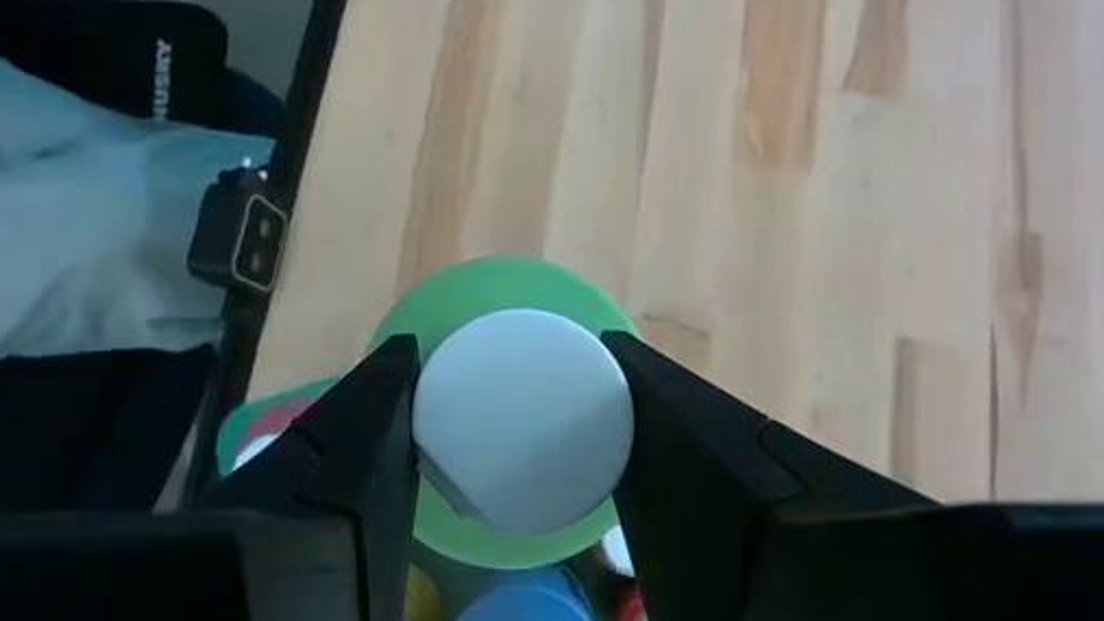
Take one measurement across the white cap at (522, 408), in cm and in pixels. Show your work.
Actual size ~ 2.7 cm
Edge pixels: (522, 310), (522, 532)
Size in pixels = 532 - 310 = 222 px
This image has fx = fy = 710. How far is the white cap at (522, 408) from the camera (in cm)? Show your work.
Depth = focal length * actual size / size in pixels = 710 * 2.7 / 222 = 8.6 cm
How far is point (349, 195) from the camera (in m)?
0.40
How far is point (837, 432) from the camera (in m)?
0.34
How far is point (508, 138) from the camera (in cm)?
39.6
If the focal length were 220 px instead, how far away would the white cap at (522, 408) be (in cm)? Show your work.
Depth = focal length * actual size / size in pixels = 220 * 2.7 / 222 = 2.7 cm
